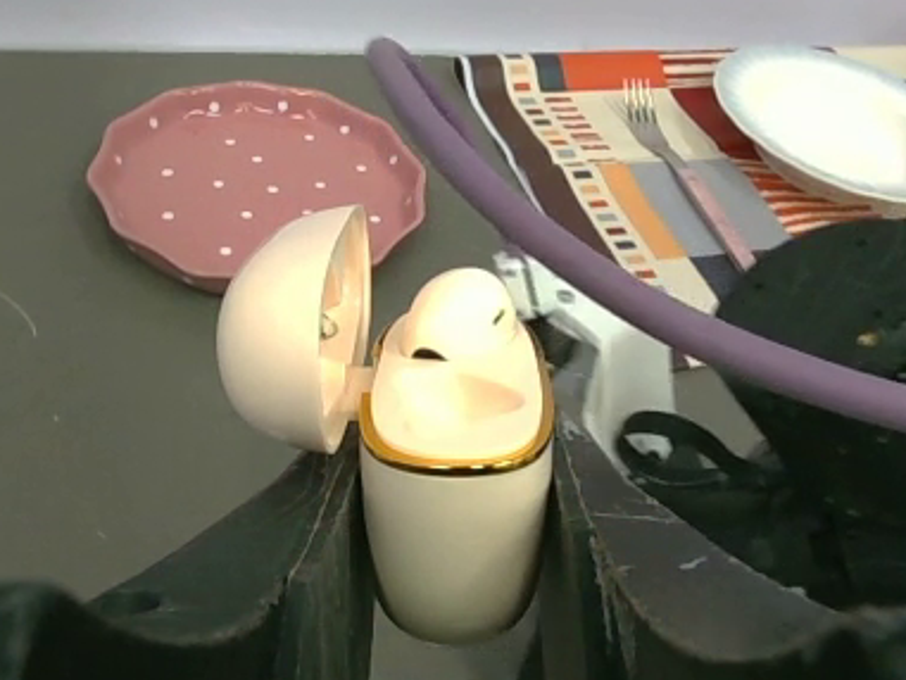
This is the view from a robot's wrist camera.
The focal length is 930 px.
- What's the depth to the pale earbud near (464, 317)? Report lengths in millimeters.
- Its depth is about 124 millimeters.
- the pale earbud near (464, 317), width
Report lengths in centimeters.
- About 1.4 centimeters across.
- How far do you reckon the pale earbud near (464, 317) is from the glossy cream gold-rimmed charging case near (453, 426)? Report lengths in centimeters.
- approx 2.1 centimeters
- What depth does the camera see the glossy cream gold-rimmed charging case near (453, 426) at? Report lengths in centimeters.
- That's 10.7 centimeters.
